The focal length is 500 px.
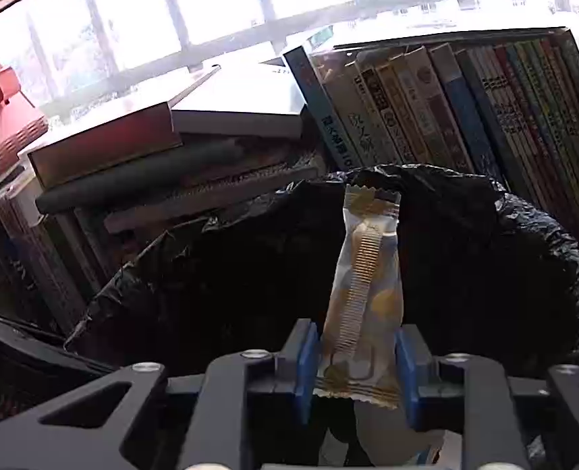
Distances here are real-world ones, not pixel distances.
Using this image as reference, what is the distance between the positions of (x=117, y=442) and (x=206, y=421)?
15 millimetres

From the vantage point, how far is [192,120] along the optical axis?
0.373m

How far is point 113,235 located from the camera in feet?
1.437

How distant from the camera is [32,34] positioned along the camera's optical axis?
0.633 metres

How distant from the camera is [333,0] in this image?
0.550 meters

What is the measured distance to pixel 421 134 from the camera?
0.382 m

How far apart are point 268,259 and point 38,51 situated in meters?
0.554

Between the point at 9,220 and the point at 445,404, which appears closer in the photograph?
the point at 445,404

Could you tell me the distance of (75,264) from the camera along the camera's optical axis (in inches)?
17.98

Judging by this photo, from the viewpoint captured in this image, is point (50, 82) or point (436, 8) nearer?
point (436, 8)

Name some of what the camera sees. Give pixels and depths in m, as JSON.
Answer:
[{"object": "snack wrapper", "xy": [366, 295], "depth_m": 0.133}]

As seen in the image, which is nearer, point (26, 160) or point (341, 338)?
point (341, 338)

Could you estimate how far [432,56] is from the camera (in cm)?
35.1

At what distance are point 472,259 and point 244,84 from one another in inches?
9.99

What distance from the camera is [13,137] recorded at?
484mm

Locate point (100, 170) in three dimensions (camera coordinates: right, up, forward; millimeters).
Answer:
(-168, 55, 421)

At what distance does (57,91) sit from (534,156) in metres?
0.646

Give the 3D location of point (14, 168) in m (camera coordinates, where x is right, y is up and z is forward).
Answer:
(-0.301, 0.067, 0.484)
